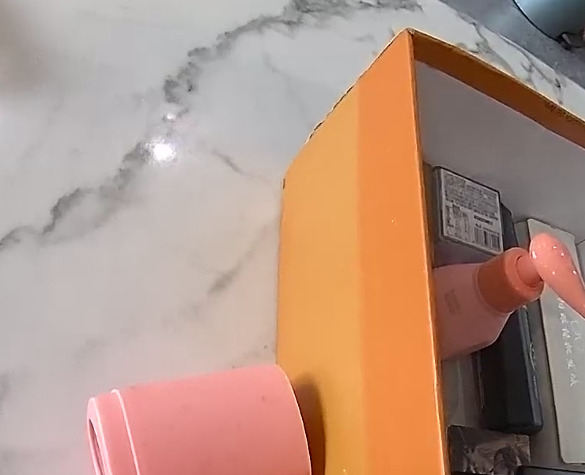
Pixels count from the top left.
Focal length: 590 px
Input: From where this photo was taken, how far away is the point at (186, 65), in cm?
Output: approximately 31.7 cm
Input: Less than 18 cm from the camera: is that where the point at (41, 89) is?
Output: nope
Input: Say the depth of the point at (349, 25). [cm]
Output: approximately 39.6 cm
